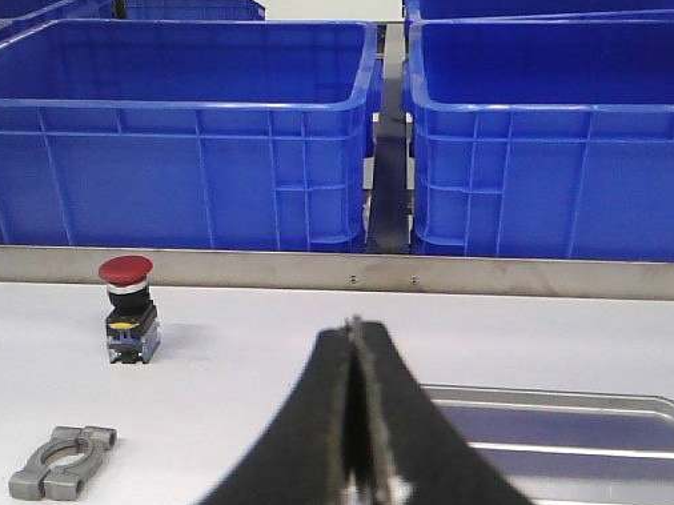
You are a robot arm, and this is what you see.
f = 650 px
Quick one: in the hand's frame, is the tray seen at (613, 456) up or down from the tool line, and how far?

You'd move 0.22 m down.

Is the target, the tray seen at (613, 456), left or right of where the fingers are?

Pretty sure it's right.

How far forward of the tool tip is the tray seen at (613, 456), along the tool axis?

The tray seen at (613, 456) is 0.22 m ahead.

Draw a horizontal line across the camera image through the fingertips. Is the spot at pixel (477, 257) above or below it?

The spot at pixel (477, 257) appears above the fingertips in the camera image.

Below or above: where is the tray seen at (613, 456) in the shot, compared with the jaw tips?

In the shot, the tray seen at (613, 456) is below the jaw tips.

